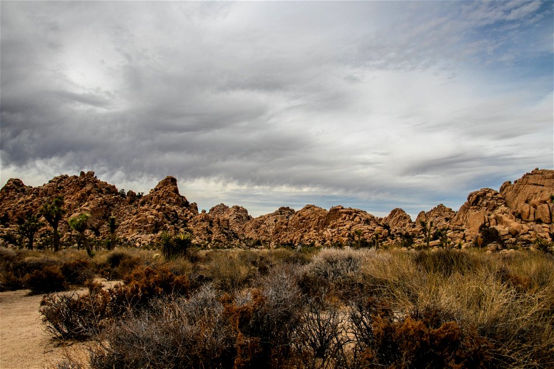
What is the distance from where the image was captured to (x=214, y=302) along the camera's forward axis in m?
5.43

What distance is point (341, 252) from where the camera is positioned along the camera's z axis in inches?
462

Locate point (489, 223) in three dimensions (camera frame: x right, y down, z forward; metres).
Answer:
(42.12, 7.83, 56.81)

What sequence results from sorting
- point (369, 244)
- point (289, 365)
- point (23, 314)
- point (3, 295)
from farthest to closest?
point (369, 244), point (3, 295), point (23, 314), point (289, 365)

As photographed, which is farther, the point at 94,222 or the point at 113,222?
the point at 94,222

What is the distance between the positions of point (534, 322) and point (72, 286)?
584 inches

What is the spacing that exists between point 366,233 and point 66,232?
222 ft

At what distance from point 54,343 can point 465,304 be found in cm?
770

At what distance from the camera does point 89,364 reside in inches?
152

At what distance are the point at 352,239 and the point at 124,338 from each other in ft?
194

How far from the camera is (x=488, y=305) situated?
171 inches

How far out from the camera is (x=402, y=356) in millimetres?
3445

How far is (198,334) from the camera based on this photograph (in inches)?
145

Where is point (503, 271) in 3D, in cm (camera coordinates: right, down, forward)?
(565, 217, 716)

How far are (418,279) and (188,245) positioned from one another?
1915cm

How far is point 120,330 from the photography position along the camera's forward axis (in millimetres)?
4070

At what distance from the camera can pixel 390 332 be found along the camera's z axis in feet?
11.7

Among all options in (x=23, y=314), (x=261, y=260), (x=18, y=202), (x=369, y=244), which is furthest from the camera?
(x=18, y=202)

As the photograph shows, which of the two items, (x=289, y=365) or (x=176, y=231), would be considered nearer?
(x=289, y=365)

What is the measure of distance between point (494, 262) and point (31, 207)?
9979 cm

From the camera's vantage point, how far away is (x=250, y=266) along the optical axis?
45.4ft

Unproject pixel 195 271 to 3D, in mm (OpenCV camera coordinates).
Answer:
(-3412, 3655, 12070)
